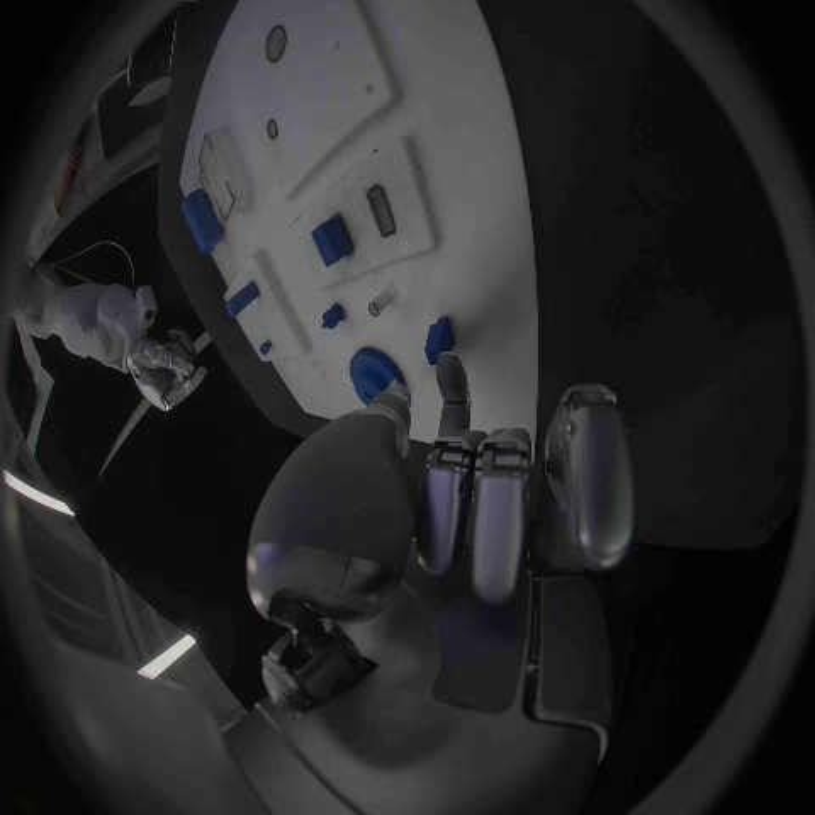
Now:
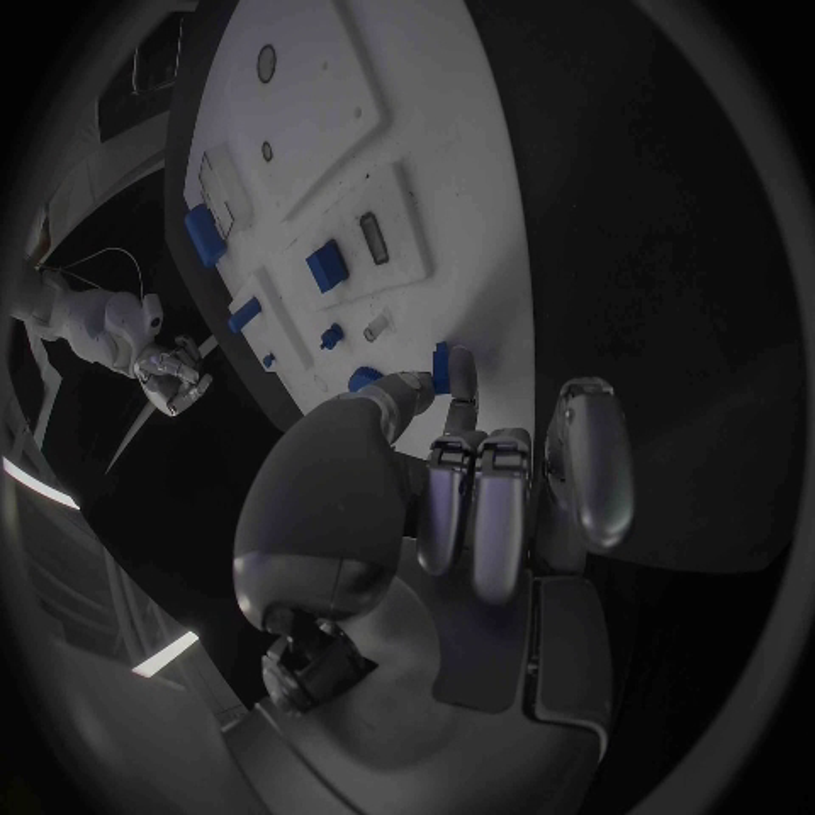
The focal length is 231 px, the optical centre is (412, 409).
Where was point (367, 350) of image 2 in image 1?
[369, 329]
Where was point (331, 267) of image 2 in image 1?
[337, 240]
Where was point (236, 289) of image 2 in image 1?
[233, 276]
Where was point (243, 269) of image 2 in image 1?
[241, 253]
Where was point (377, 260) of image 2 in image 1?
[384, 233]
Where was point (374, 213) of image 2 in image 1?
[382, 185]
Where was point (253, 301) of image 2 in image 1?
[251, 285]
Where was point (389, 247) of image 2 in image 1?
[397, 218]
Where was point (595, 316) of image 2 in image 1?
[595, 286]
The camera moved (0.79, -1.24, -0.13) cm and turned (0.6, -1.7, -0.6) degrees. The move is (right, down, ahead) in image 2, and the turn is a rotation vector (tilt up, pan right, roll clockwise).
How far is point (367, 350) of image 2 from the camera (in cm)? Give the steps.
In image 1: (369, 329)
Lens distortion: too large to triangulate
Depth: about 19.0 cm
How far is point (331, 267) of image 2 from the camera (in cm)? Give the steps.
In image 1: (337, 240)
Lens distortion: too large to triangulate
Depth: about 12.7 cm
